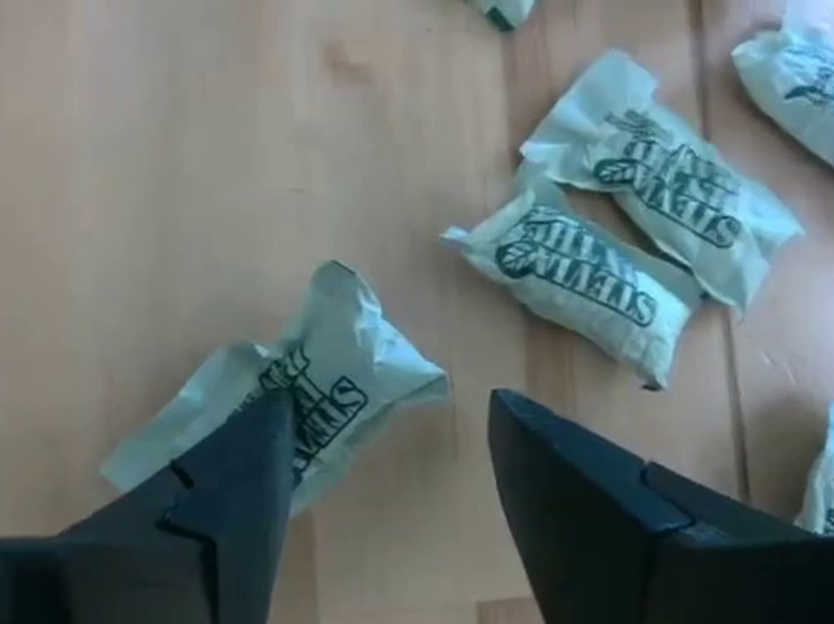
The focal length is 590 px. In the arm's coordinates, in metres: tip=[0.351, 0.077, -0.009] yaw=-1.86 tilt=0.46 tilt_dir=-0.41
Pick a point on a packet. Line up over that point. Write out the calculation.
Packet: pixel (298, 406)
Spot straight below the gripper: (400, 421)
Offset right in the image ≈ -0.020 m
Offset up in the image ≈ 0.003 m
Image right, in the arm's axes = (cos(yaw), sin(yaw)) = (cos(-1.86), sin(-1.86)) = (-0.285, -0.958)
Image up, in the arm's axes = (-sin(yaw), cos(yaw)) = (0.958, -0.285)
Move = offset right · image right + offset up · image up = -0.020 · (-0.285, -0.958) + 0.003 · (0.958, -0.285) = (0.009, 0.018) m
New position = tip + move = (0.351, 0.077) + (0.009, 0.018) = (0.360, 0.095) m
Length of the move = √(0.009² + 0.018²) = 0.02012 m
Lined up to begin with (within 0.02 m)? 0.02012 ≥ 0.02, so no
